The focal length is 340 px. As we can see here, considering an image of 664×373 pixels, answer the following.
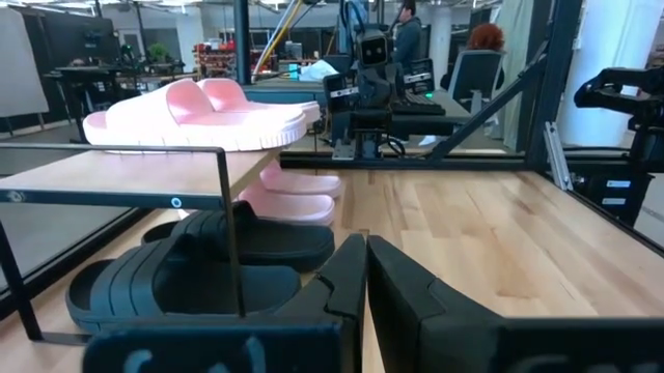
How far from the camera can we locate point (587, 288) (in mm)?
389

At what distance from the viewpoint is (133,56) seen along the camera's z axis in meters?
3.502

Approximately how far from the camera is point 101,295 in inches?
11.99

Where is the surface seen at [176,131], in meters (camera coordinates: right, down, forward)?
(-0.166, -0.062, 0.352)

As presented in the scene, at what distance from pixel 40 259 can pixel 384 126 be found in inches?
23.88

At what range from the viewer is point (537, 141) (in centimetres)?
72.1

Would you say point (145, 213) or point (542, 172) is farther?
point (542, 172)

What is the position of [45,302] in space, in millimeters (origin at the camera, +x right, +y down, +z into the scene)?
(-297, 116, 341)

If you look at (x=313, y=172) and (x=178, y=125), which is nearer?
(x=178, y=125)

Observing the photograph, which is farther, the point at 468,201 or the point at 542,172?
the point at 542,172

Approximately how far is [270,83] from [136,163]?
93.4 centimetres

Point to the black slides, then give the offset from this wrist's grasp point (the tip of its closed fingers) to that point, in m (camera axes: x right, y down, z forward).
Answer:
[187, 285], offset (-0.151, 0.073, 0.210)

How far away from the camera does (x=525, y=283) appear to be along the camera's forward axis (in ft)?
1.311

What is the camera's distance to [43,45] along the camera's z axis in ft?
9.780

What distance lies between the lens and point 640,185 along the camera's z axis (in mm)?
736

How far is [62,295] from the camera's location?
347mm

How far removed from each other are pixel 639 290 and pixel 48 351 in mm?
603

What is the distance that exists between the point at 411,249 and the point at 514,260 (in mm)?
134
